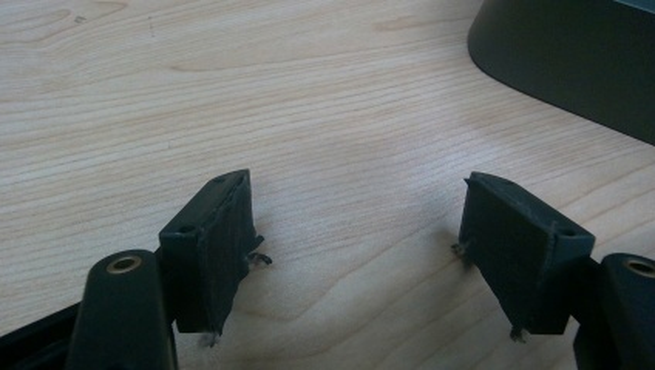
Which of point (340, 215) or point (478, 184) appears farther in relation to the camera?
point (340, 215)

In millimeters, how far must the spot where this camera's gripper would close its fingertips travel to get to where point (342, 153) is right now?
20

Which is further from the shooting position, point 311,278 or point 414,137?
point 414,137

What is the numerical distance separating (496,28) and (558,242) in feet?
0.313

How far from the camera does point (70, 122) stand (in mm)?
125

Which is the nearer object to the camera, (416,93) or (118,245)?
(118,245)

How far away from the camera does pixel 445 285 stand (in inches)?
3.87

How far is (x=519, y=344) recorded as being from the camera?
91 mm

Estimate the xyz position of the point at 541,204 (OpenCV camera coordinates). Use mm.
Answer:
(48, 4, 75)

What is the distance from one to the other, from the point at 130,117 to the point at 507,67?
14.7 cm

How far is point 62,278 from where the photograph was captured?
98mm

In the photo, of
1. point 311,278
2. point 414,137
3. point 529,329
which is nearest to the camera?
point 529,329

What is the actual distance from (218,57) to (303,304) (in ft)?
0.352

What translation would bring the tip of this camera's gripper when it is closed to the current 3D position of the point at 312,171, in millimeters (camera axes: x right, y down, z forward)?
(-15, -12, 3)

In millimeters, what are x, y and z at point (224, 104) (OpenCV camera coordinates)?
(-40, -32, 130)

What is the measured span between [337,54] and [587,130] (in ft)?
0.337

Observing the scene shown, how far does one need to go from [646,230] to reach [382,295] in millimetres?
89

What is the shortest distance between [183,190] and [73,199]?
0.117ft

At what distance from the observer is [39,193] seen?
0.111 m

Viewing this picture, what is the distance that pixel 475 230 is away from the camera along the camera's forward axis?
8.7cm

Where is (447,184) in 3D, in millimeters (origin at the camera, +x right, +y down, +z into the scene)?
(41, 0, 115)

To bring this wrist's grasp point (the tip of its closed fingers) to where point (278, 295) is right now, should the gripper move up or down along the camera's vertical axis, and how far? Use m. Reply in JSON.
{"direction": "down", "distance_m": 0.024}

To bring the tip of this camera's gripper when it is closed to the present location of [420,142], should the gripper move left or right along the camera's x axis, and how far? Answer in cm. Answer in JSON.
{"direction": "right", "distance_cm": 2.5}

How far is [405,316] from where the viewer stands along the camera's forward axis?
0.309 feet

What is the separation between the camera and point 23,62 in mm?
139

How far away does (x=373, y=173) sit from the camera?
0.381ft

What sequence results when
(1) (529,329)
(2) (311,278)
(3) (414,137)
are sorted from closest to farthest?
(1) (529,329), (2) (311,278), (3) (414,137)
